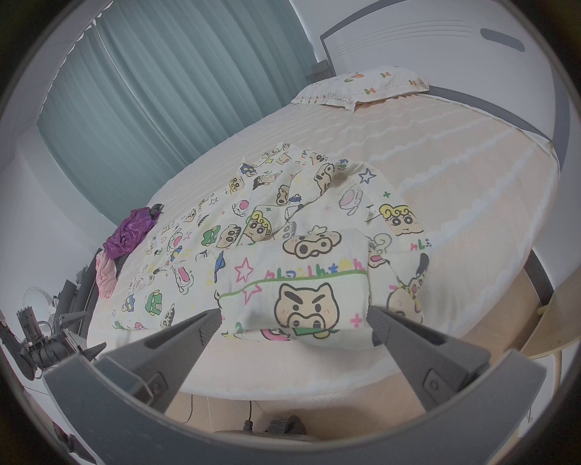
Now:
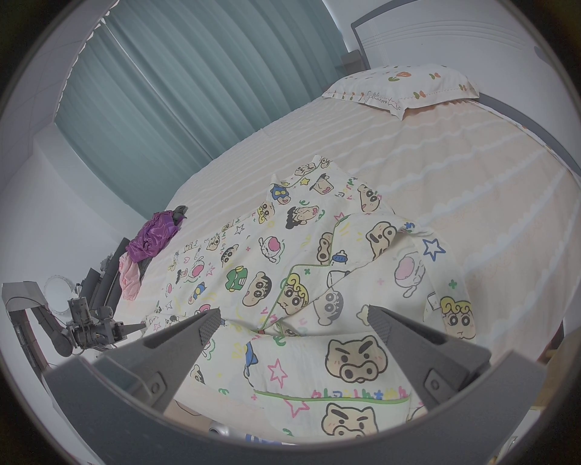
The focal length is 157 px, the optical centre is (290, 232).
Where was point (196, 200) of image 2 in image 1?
[173, 197]
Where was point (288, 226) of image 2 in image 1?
[254, 188]
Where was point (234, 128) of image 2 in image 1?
[210, 134]
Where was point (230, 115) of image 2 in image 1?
[205, 121]
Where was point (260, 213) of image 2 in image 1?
[231, 185]
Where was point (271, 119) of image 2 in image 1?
[244, 125]
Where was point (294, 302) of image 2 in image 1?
[259, 231]
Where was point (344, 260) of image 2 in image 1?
[298, 199]
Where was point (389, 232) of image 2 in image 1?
[329, 168]
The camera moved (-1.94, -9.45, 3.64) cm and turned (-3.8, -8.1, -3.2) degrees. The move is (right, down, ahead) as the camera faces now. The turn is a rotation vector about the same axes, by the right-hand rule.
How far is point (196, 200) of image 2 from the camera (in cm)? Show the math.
Match in image 1: (173, 197)
Lens distortion: too large to triangulate
Depth ≈ 68.4 cm
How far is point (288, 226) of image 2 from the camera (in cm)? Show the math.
Match in image 1: (254, 188)
Lens distortion: small
Without the rotation = (254, 188) rotated by (3.8, 8.1, 3.2) degrees = (279, 176)
Disparity in y = 176 - 226 = -50 px
Pixels from centre = 176 - 232 = -56 px
Depth = (focal length × move down - pixels from centre × move ahead) / disparity = (157 × (-9.45) - (-56) × 3.64) / (-50) = (-1483.65 - (-203.84)) / (-50) = -1279.81 / (-50) = 25.6 cm
